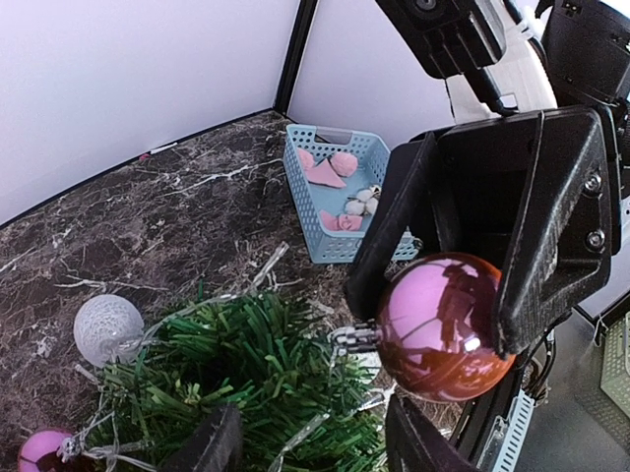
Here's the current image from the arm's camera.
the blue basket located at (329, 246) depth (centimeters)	49.1
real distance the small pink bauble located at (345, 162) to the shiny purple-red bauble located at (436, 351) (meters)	0.625
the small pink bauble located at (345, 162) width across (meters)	0.055
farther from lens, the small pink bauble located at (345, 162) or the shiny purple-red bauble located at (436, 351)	small pink bauble
